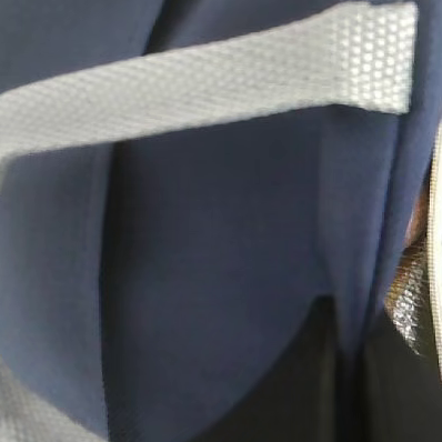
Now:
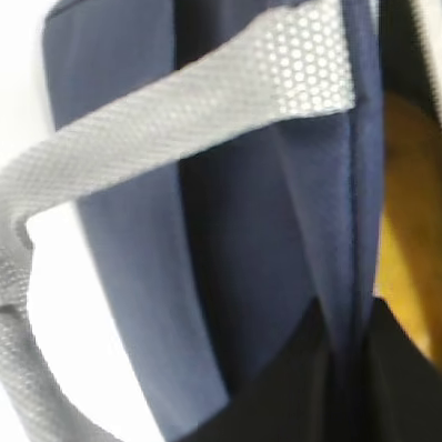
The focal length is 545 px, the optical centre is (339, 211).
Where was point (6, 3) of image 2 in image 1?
out of view
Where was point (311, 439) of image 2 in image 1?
on the gripper
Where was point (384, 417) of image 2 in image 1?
on the gripper
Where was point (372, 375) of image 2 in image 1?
on the gripper
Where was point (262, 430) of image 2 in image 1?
on the gripper
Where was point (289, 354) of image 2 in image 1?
on the gripper
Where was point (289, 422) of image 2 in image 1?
on the gripper
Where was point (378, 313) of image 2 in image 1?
on the gripper
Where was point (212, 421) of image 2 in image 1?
on the gripper
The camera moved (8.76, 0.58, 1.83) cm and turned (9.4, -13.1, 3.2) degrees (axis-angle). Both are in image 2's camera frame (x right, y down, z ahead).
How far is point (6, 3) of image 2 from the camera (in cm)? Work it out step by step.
Same point in image 1: out of view, so can't triangulate
Estimated depth ≈ 27.6 cm
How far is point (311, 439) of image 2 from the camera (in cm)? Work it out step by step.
Same point in image 1: it moves with the camera, so can't triangulate
Estimated depth ≈ 6.4 cm
